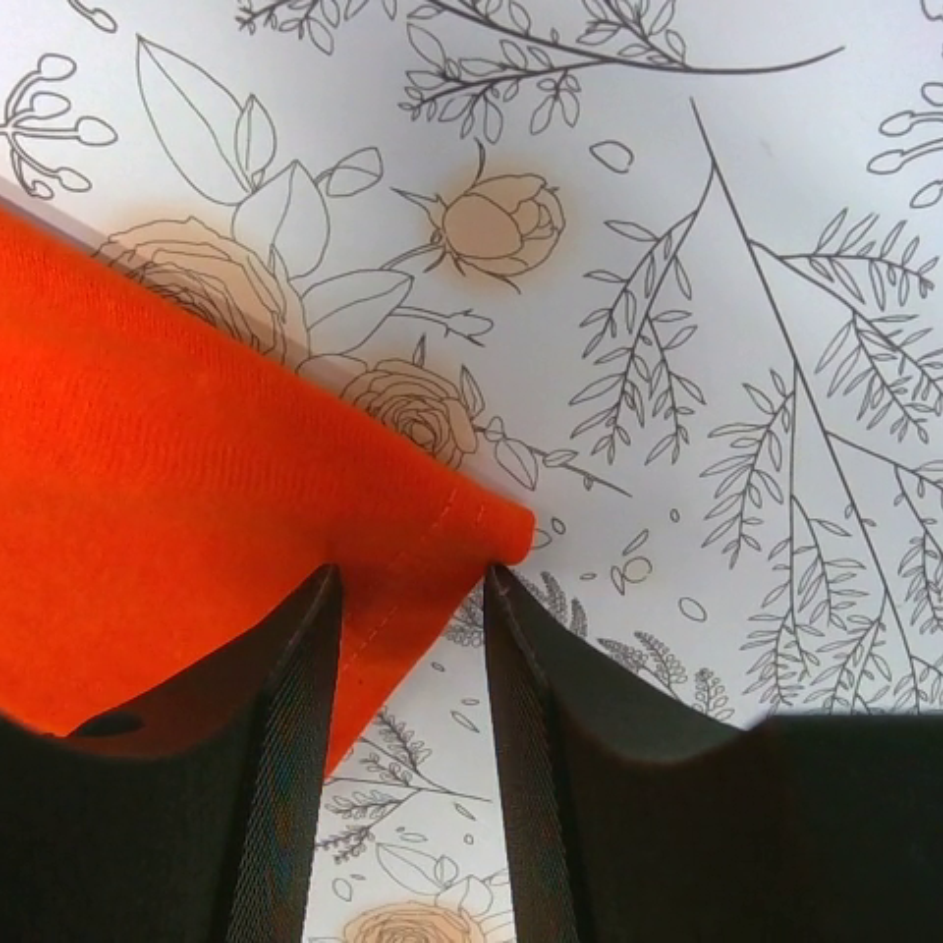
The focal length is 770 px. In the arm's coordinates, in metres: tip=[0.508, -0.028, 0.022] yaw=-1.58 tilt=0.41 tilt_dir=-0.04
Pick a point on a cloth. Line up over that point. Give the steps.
Cloth: at (55, 490)
Spot straight below the gripper: (409, 570)
Offset right in the image ≈ -0.066 m
Offset up in the image ≈ 0.017 m
Image right, in the arm's axes = (cos(yaw), sin(yaw)) = (cos(-1.58), sin(-1.58)) = (-0.009, -1.000)
Image up, in the arm's axes = (-sin(yaw), cos(yaw)) = (1.000, -0.009)
Move = offset right × image right + offset up × image up = -0.066 × (-0.009, -1.000) + 0.017 × (1.000, -0.009) = (0.018, 0.066) m
Target = tip + move = (0.508, -0.028) + (0.018, 0.066) = (0.526, 0.038) m
Length of the move = √(0.018² + 0.066²) = 0.068 m
Already lined up (within 0.02 m)? 0.068 ≥ 0.02, so no
